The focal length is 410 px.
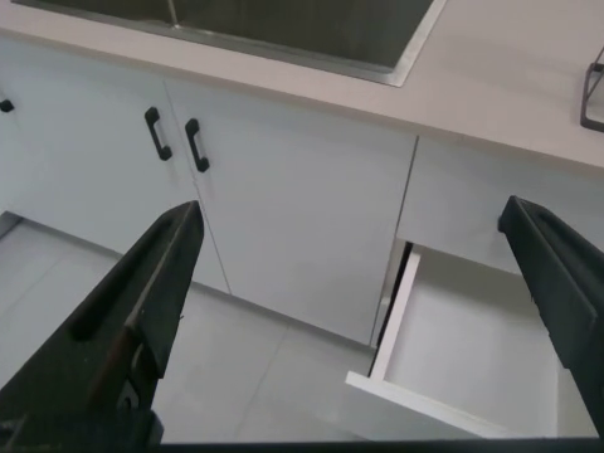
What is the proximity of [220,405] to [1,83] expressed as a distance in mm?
846

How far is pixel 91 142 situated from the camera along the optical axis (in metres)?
0.831

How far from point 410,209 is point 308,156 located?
17.3cm

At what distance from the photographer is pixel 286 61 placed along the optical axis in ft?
1.912

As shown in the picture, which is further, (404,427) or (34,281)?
(34,281)

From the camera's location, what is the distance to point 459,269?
831 mm

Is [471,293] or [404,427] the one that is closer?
[404,427]

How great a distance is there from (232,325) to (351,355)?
1.133ft

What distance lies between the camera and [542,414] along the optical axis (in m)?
0.663

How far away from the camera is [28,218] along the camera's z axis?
1277 millimetres

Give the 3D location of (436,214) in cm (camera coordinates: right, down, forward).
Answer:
(19.9, -1.8, 60.2)

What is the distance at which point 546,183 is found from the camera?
487mm

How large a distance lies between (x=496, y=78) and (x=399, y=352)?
48.4cm

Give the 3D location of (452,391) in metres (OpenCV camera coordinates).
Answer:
(0.262, 0.288, 0.695)

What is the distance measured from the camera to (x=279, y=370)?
3.576 ft

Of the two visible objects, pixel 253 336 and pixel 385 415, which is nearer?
pixel 385 415

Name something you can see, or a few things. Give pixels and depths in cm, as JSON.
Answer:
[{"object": "open drawer", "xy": [464, 352], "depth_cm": 73.7}]

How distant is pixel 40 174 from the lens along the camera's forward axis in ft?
3.359
